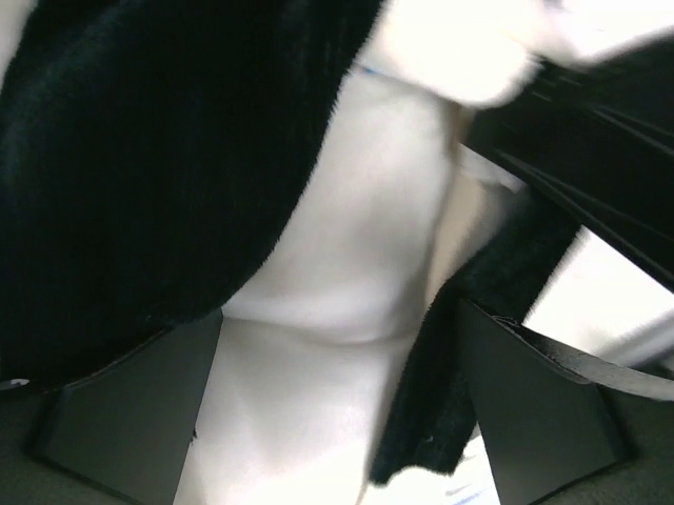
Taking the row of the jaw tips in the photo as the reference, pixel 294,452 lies below it.
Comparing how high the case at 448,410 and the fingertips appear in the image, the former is lower.
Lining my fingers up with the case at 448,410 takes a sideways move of 5 centimetres right.
